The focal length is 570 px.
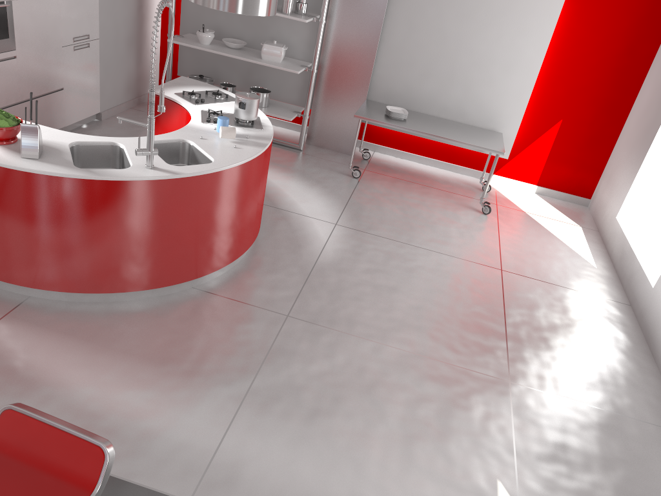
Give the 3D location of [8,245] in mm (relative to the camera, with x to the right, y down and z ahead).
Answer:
(-1863, -17, 3308)

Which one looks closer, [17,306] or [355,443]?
[355,443]

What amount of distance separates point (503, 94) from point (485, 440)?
412 centimetres

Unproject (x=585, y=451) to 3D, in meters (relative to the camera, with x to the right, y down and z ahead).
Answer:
(1.45, 1.16, 3.26)

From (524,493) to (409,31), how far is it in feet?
15.5

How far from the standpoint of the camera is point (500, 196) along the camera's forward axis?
6521 millimetres

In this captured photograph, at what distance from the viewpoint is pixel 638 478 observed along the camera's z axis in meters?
3.15

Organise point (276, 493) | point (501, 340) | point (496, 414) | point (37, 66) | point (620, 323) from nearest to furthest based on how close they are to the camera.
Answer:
1. point (276, 493)
2. point (496, 414)
3. point (501, 340)
4. point (620, 323)
5. point (37, 66)

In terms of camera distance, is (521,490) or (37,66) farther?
(37,66)

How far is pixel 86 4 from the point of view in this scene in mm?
5477

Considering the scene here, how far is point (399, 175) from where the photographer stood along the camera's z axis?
21.2 ft

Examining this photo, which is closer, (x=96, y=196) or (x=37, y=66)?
(x=96, y=196)

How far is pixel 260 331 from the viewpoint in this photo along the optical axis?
3.64m

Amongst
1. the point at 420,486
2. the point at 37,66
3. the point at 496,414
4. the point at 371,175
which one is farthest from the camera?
the point at 371,175

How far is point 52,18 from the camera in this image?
16.6ft

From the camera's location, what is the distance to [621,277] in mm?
5208

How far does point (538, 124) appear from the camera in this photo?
647 centimetres

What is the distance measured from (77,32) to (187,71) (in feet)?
5.02

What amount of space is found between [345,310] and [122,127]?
3.64 m

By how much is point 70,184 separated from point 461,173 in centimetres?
486

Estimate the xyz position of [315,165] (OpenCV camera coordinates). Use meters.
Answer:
(-0.17, -0.91, 6.28)

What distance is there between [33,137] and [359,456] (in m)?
2.46

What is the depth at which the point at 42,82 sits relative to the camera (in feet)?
17.0
